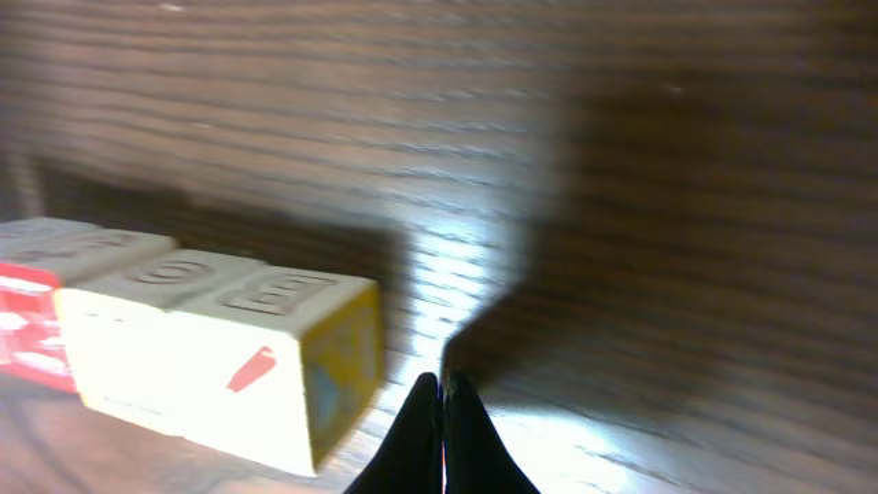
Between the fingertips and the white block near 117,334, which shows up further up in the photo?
the white block near 117,334
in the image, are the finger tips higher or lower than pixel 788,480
higher
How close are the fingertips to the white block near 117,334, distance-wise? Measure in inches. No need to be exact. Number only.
3
